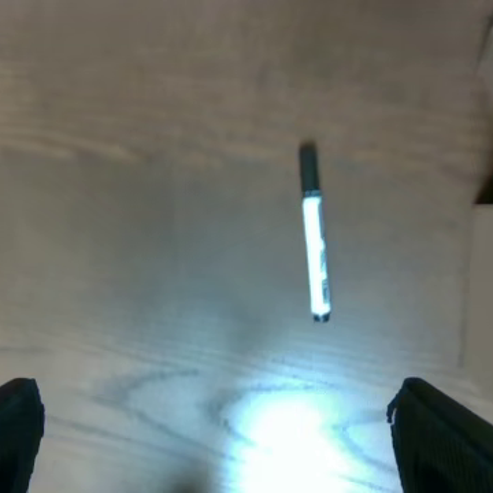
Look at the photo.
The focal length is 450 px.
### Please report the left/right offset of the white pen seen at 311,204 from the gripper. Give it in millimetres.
right 83 mm

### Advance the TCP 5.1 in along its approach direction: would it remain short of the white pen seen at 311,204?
yes

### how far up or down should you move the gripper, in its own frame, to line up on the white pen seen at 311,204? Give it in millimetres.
down 57 mm

